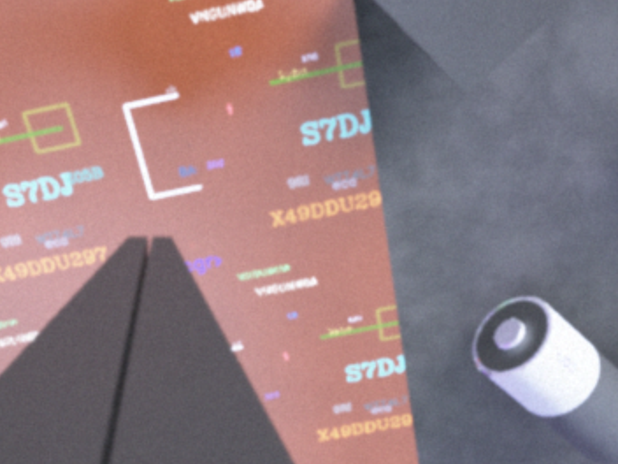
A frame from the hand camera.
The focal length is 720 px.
Operator: how far away is the book seen at <35, 74> from the camera in this shot
Answer in a sentence.
Robot: It's roughly 159 mm from the lens.
Operator: What depth would a depth sensor at the camera report for the battery seen at <564, 380>? Tell me briefly.
Robot: Somewhere near 207 mm.
Operator: Need depth of pixel <422, 290> from the camera. Tell me briefly.
Robot: Approximately 219 mm.
Operator: What's the distance to pixel <462, 345> from the camera position? Tell me briefly.
Robot: 230 mm or so.
Operator: What's the camera's distance to pixel <308, 287>? Answer in a sentence.
Robot: I'd say 196 mm.
